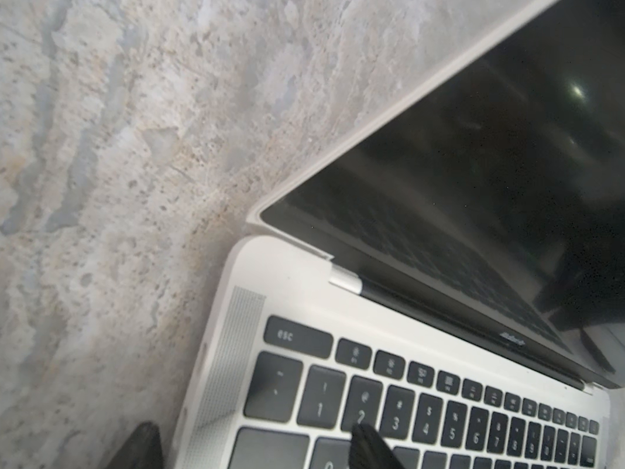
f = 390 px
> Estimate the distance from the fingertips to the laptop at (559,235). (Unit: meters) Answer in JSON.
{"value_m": 0.092}
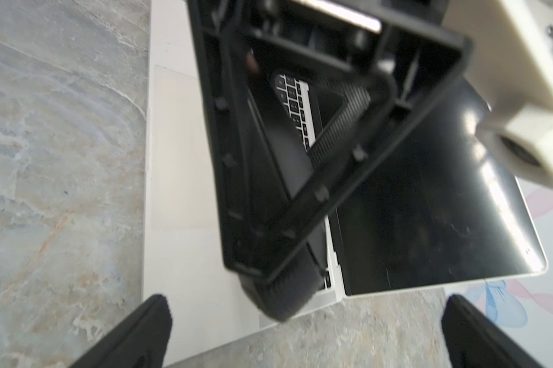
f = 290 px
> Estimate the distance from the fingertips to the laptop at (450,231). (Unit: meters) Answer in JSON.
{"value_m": 0.271}
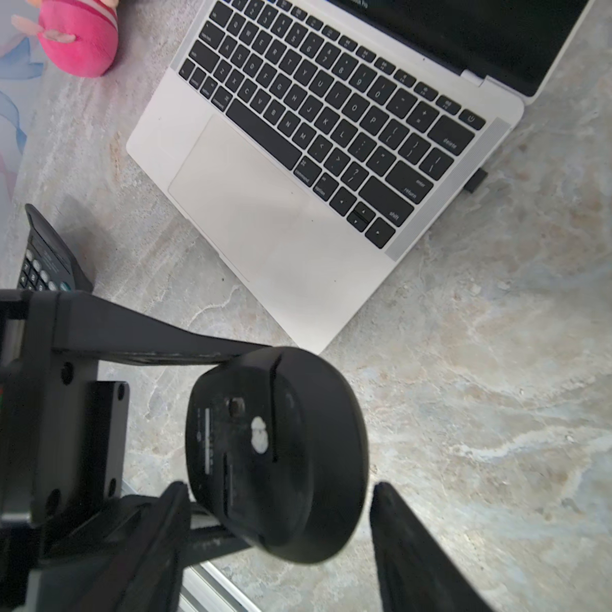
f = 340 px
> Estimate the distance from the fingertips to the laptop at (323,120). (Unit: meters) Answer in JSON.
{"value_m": 0.267}
